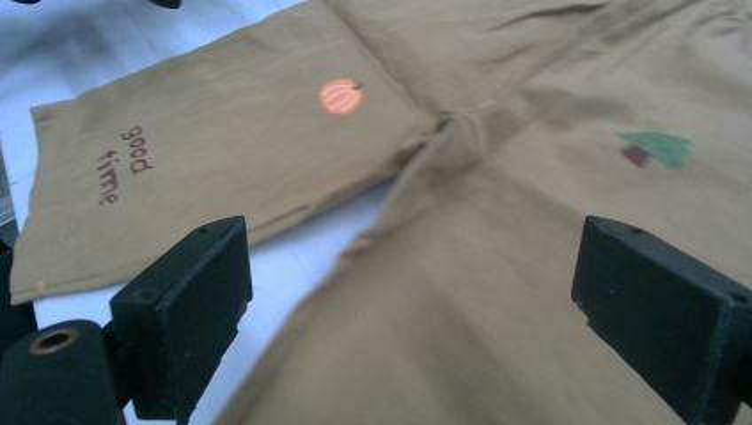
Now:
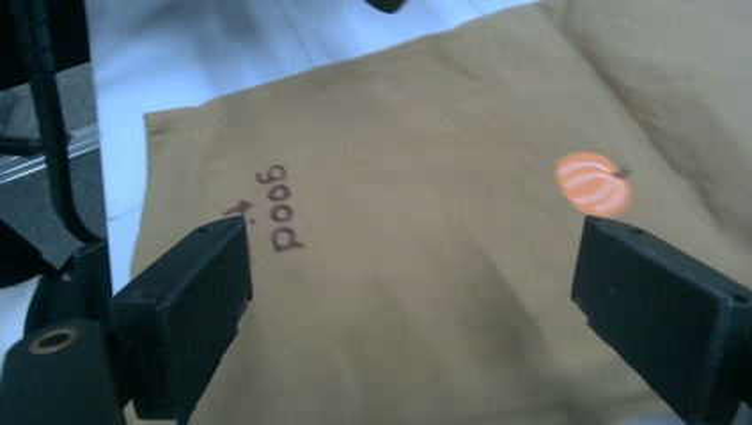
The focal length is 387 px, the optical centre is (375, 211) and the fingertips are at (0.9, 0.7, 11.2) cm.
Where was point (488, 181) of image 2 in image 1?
[278, 108]
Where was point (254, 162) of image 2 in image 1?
[119, 128]
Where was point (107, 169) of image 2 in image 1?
[7, 153]
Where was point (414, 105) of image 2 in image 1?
[232, 74]
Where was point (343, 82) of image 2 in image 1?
[181, 68]
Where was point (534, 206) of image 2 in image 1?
[305, 116]
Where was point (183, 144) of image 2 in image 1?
[64, 124]
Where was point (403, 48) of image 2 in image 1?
[223, 39]
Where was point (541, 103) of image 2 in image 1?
[313, 57]
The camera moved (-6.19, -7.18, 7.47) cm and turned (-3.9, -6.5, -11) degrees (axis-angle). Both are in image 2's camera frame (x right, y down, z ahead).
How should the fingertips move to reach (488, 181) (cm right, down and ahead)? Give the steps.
Match in image 1: (278, 108)
Lens distortion: small
With the camera's turn undone = (278, 108) rotated by (3.9, 6.5, 11) degrees = (346, 69)
Parallax in x = 346 - 488 = -142 px
Pixels from centre = 346 - 375 = -29 px
Depth = (focal length × move right - pixels from centre × move ahead) / parallax = (387 × (-6.19) - (-29) × 7.47) / (-142) = (-2395.53 - (-216.63)) / (-142) = -2178.9 / (-142) = 15.3 cm
Right of the camera = (x - centre x) × depth / focal length = (488 - 375) × 15.3 / 387 = 4.5 cm
Down from the camera = (y - centre y) × depth / focal length = (181 - 211) × 15.3 / 387 = -1.2 cm
Offset = (right, down, depth) - fingertips = (4.5, -1.2, 15.3) - (0.9, 0.7, 11.2) = (3.6, -1.9, 4.1) cm
Would closing now pinch that exact spot? no
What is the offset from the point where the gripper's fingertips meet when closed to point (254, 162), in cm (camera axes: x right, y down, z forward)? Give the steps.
Match in image 1: (119, 128)
Lens distortion: small
With the camera's turn undone = (119, 128) rotated by (3.9, 6.5, 11) degrees = (195, 65)
Parallax in y = 65 - 162 = -97 px
Pixels from centre = 65 - 211 = -146 px
Depth = (focal length × move down - pixels from centre × move ahead) / parallax = (387 × (-7.18) - (-146) × 7.47) / (-97) = (-2778.66 - (-1090.62)) / (-97) = -1688.04 / (-97) = 17.4 cm
Right of the camera = (x - centre x) × depth / focal length = (254 - 375) × 17.4 / 387 = -5.4 cm
Down from the camera = (y - centre y) × depth / focal length = (162 - 211) × 17.4 / 387 = -2.2 cm
Offset = (right, down, depth) - fingertips = (-5.4, -2.2, 17.4) - (0.9, 0.7, 11.2) = (-6.3, -2.9, 6.2) cm
Would closing now pinch that exact spot? no
